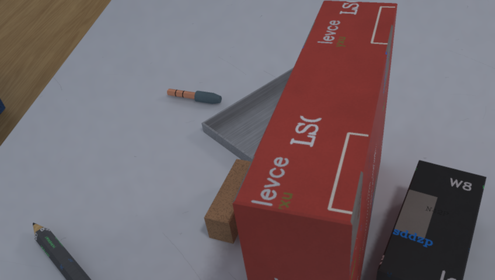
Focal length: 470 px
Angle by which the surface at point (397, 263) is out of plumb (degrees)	90
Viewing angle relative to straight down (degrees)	49
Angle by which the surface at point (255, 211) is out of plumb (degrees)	0
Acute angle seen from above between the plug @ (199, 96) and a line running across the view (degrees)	21
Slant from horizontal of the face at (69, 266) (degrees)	0
